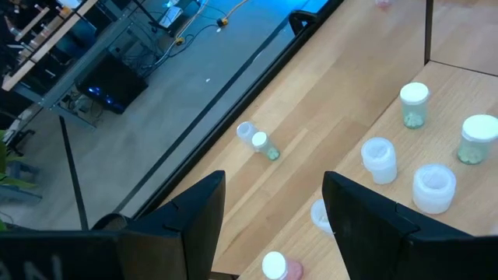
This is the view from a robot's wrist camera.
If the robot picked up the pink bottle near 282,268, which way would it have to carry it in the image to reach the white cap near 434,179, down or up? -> up
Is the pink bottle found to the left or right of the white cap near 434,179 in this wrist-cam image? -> left
